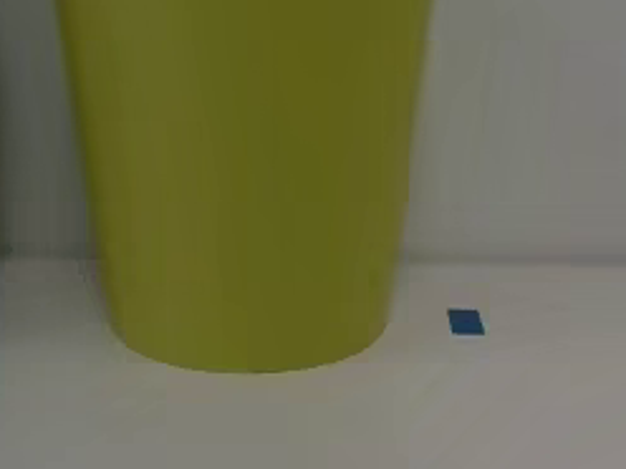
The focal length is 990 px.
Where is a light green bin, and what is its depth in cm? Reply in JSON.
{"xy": [243, 102], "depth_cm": 43.9}
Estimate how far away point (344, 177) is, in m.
0.474
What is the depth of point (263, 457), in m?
0.431
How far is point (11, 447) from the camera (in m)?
0.429
